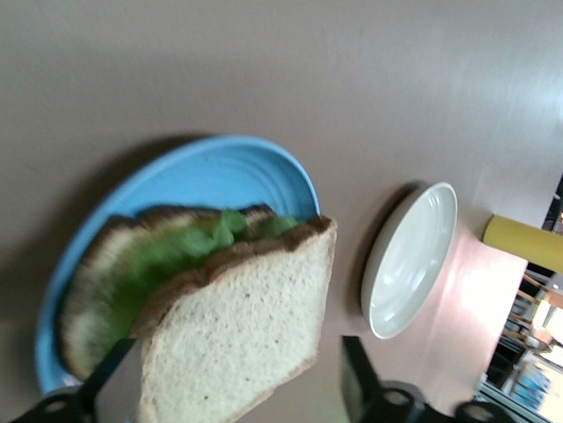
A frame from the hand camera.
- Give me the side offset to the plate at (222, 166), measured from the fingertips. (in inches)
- Probably 0.7in left.
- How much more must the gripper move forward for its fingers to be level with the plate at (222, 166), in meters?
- 0.093m or so.
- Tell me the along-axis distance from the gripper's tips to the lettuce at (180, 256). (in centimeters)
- The lettuce at (180, 256): 5.3cm.
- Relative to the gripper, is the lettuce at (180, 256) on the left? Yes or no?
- Yes.
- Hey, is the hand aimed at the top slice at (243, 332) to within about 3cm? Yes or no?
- Yes.
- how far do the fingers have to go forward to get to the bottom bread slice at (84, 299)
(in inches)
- 1.1in forward.
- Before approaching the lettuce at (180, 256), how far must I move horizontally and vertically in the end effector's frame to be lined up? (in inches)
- Move the gripper 1.4in left and 1.0in up.
